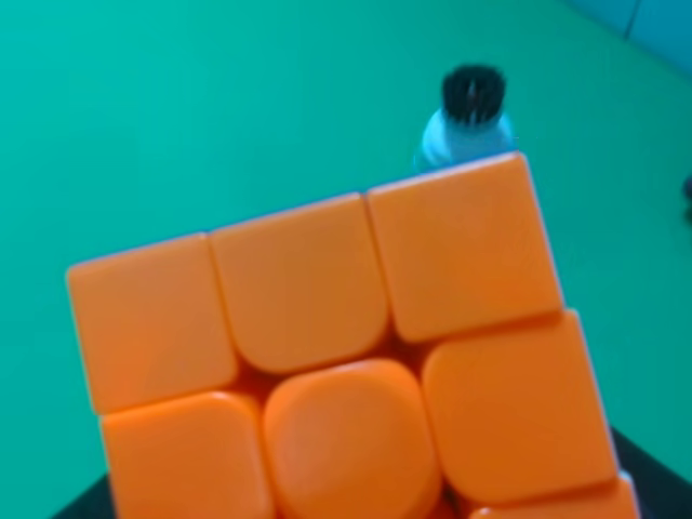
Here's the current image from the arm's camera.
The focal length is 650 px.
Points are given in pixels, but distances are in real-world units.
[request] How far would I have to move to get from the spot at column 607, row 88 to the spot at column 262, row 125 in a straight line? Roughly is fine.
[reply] Roughly 0.23 m
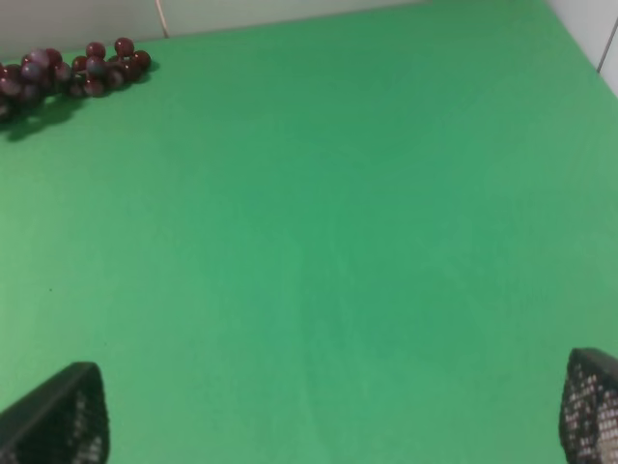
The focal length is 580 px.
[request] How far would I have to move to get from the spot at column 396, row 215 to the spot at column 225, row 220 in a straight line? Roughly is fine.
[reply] Roughly 0.13 m
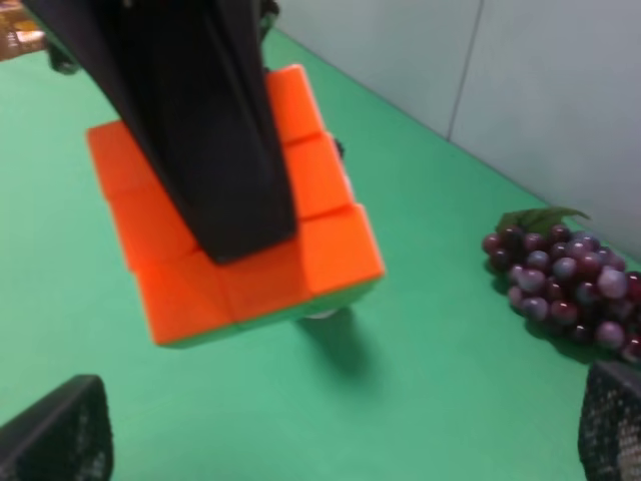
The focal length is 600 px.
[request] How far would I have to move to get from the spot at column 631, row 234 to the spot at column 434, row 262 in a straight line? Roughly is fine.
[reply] Roughly 0.15 m
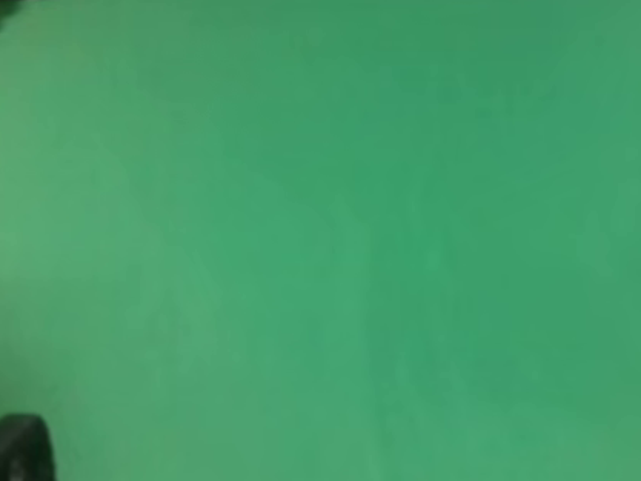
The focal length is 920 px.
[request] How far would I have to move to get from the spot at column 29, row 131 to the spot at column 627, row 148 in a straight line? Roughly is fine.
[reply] Roughly 0.31 m
